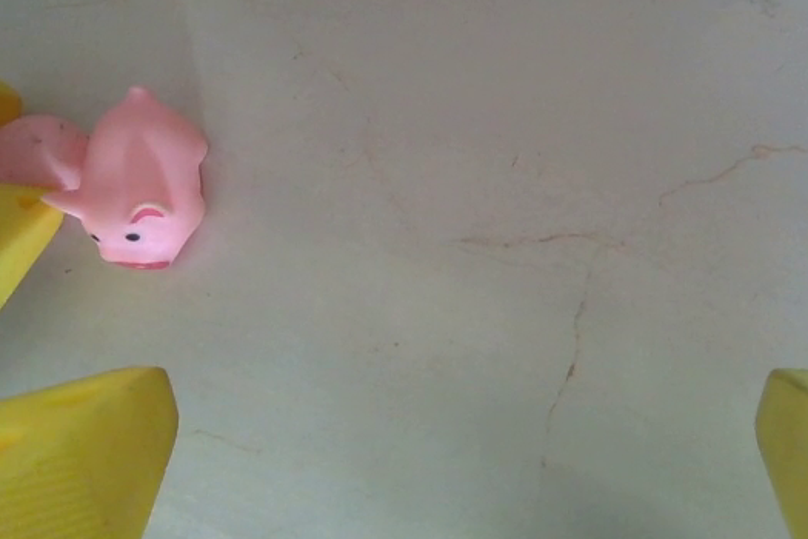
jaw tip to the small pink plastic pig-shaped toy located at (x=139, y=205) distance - 109mm.
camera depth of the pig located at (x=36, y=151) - 168mm.
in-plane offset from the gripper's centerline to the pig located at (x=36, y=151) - 120mm to the left; 5mm up.
